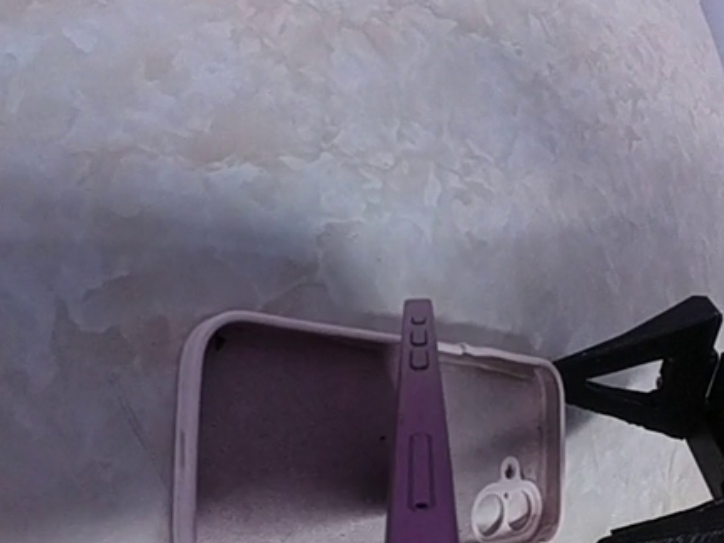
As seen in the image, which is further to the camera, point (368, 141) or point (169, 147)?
point (368, 141)

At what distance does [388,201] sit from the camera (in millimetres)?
204

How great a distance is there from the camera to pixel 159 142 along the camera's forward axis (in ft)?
0.517

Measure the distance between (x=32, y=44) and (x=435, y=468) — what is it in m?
0.148

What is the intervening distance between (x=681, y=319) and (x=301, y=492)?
6.49 inches

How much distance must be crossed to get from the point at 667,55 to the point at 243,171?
1.339ft

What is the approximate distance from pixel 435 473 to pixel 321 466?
0.086 meters

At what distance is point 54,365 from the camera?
13.0cm

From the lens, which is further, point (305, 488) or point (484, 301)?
point (484, 301)

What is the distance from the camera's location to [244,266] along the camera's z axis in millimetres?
167

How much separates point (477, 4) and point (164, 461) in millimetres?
240

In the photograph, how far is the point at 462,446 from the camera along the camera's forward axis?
7.95 inches

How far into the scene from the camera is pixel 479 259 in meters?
0.226

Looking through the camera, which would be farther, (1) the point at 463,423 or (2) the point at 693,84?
(2) the point at 693,84

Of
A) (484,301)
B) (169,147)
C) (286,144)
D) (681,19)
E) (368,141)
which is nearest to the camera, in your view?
(169,147)

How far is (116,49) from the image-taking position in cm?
15.3

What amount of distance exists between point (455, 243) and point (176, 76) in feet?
0.381

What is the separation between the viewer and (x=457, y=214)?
223 mm

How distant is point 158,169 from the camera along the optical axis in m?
0.156

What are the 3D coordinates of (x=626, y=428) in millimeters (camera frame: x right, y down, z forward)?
(134, 79, 272)

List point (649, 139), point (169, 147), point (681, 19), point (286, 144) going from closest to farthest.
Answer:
point (169, 147)
point (286, 144)
point (649, 139)
point (681, 19)

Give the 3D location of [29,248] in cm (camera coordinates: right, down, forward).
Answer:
(-8.3, -0.7, 13.1)

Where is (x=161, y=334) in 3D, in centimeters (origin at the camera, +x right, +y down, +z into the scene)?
(-5.3, 1.6, 14.8)
